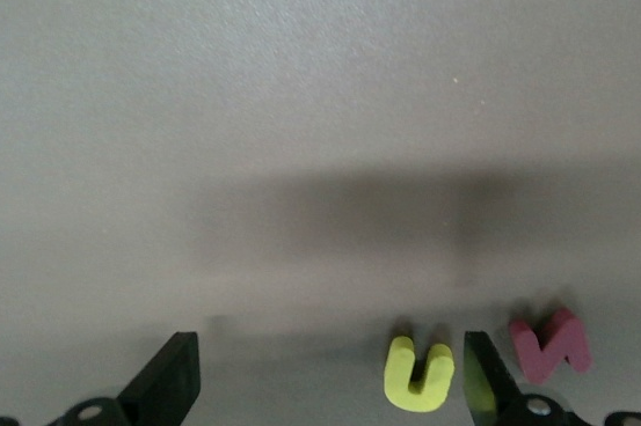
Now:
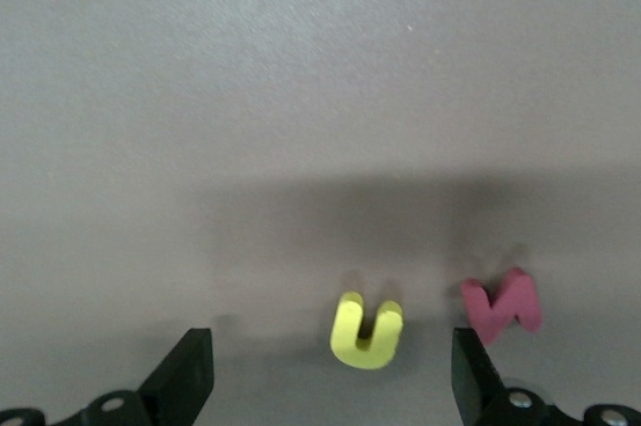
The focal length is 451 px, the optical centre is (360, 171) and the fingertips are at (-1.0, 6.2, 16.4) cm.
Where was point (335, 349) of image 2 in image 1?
[388, 392]
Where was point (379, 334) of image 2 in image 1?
[432, 377]
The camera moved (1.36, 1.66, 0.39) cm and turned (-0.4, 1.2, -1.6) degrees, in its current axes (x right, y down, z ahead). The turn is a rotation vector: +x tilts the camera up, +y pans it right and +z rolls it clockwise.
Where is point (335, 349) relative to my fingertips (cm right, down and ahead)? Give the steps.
In image 1: (388, 392)
Lens distortion: small
Without the rotation = (388, 392) rotated by (0.4, -1.2, 1.6) degrees = (372, 388)
Disparity in y = 388 - 349 = 39 px
Pixels from centre = 388 - 171 = 217 px
Depth = (focal length * move down - pixels from centre * move ahead) / disparity = (451 * 1.66 - 217 * 0.39) / 39 = (748.66 - 84.63) / 39 = 664.03 / 39 = 17.0 cm
Right of the camera = (x - centre x) * depth / focal length = (335 - 360) * 17.0 / 451 = -0.9 cm
Down from the camera = (y - centre y) * depth / focal length = (349 - 171) * 17.0 / 451 = 6.7 cm
From the fingertips = (right, down, depth) - fingertips = (-0.9, 6.7, 17.0) - (-1.0, 6.2, 16.4) = (0.1, 0.5, 0.6) cm
Is that point where the fingertips would close? maybe
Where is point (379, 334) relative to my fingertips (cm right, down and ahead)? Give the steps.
In image 1: (432, 377)
Lens distortion: small
Without the rotation = (432, 377) rotated by (0.4, -1.2, 1.6) degrees = (416, 374)
Disparity in y = 374 - 334 = 40 px
Pixels from centre = 374 - 171 = 203 px
Depth = (focal length * move down - pixels from centre * move ahead) / disparity = (451 * 1.66 - 203 * 0.39) / 40 = (748.66 - 79.17) / 40 = 669.49 / 40 = 16.7 cm
Right of the camera = (x - centre x) * depth / focal length = (379 - 360) * 16.7 / 451 = 0.7 cm
Down from the camera = (y - centre y) * depth / focal length = (334 - 171) * 16.7 / 451 = 6.0 cm
From the fingertips = (right, down, depth) - fingertips = (0.7, 6.0, 16.7) - (-1.0, 6.2, 16.4) = (1.7, -0.2, 0.3) cm
Is that point where the fingertips would close? yes
